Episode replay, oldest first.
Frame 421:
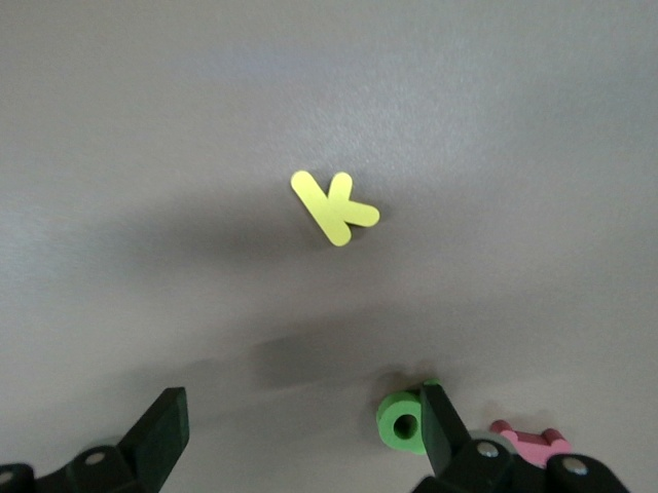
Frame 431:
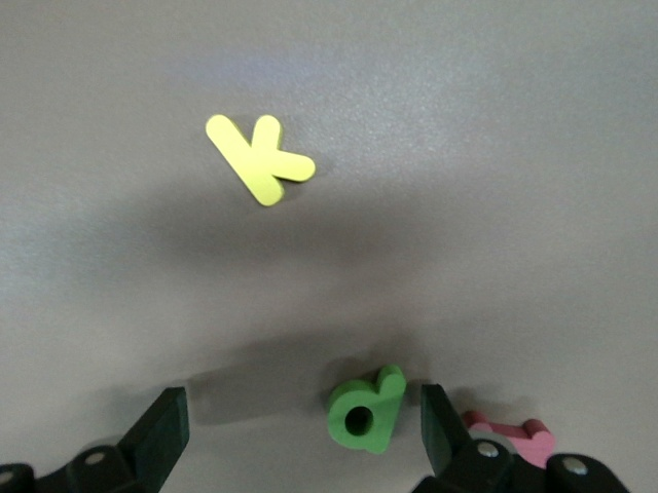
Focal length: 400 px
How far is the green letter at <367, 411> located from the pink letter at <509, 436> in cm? 5.2 cm
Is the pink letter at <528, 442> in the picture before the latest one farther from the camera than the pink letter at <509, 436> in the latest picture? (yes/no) yes
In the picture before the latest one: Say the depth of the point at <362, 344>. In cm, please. 17.1 cm
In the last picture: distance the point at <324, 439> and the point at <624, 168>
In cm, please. 14.4 cm
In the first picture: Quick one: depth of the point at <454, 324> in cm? 16.9 cm
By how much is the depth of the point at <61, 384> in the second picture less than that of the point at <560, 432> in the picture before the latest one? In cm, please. 2.7 cm
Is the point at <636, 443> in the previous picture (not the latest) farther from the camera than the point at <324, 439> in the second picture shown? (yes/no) yes
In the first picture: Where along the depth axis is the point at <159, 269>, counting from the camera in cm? 16.7 cm
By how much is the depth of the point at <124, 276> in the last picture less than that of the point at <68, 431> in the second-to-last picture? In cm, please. 3.7 cm
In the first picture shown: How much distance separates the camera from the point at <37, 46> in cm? 15.4 cm
